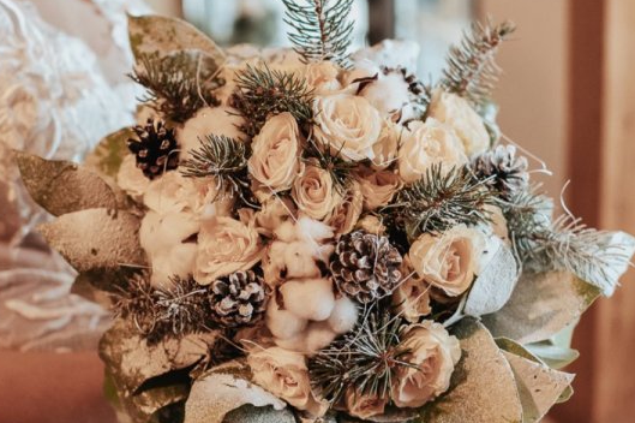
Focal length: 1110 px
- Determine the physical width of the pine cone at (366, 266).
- roughly 44 mm
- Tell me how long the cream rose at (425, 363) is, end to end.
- roughly 55 mm
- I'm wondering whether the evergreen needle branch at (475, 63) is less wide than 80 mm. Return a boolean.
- true
